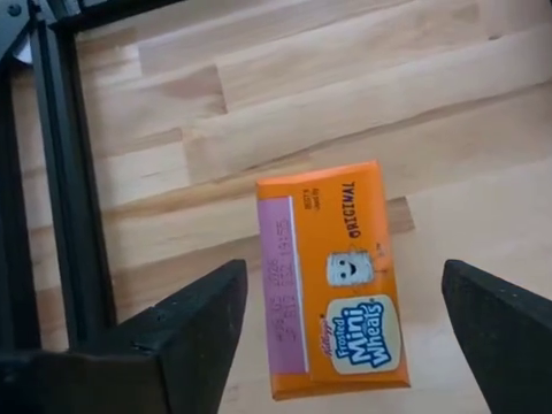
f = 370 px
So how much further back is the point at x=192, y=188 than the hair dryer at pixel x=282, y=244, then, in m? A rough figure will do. I don't see the hair dryer anywhere in the frame.
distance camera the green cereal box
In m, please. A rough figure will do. This image doesn't seem to have a green cereal box in it.
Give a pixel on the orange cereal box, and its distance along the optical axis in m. x=332, y=286, 0.11 metres
